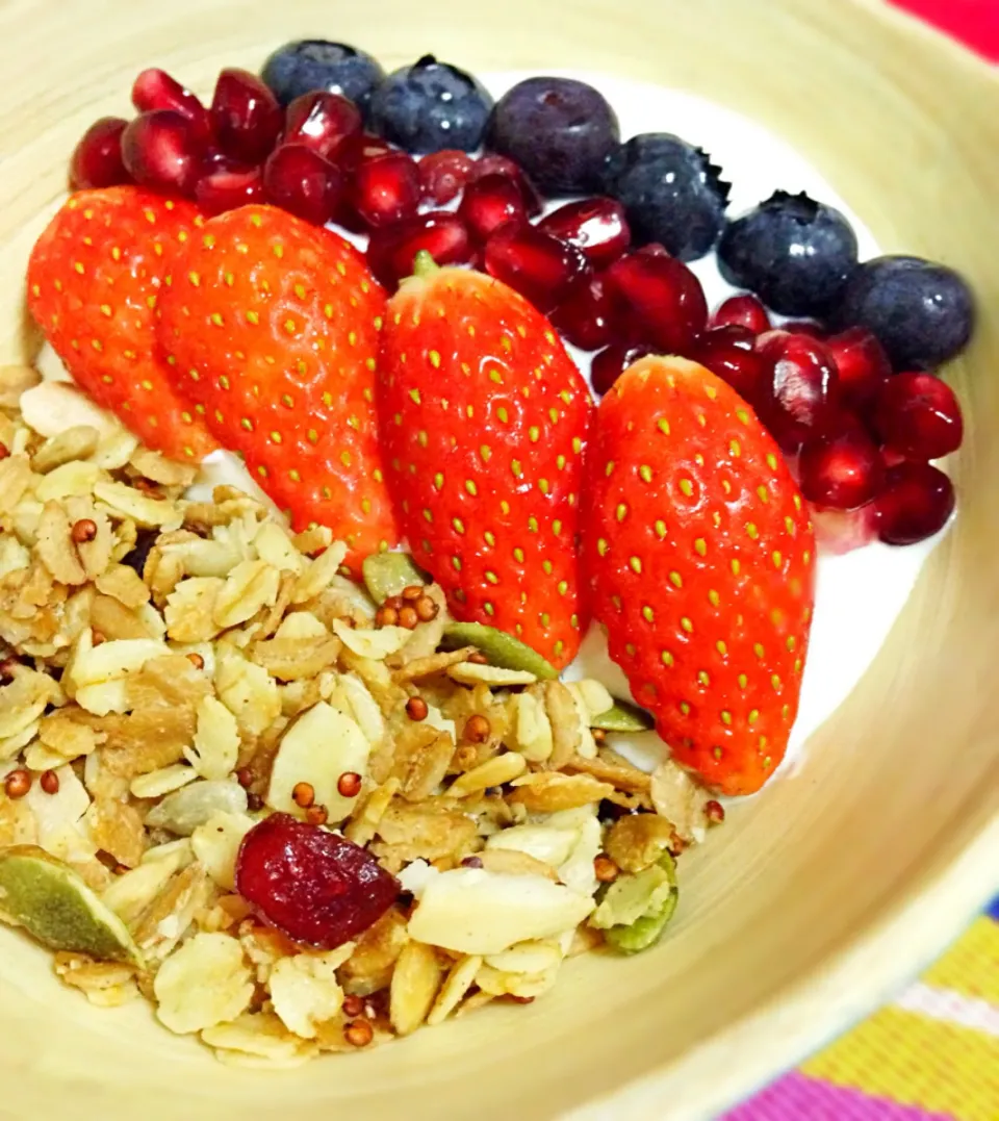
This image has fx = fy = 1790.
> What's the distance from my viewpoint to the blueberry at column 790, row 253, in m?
0.189 m
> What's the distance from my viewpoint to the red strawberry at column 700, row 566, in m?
0.172 m
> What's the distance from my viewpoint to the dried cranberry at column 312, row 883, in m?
0.168 m
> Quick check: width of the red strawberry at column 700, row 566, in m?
0.022 m
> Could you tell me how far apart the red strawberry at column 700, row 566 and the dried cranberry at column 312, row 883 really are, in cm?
4.8 cm
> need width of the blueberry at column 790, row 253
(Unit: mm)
15 mm
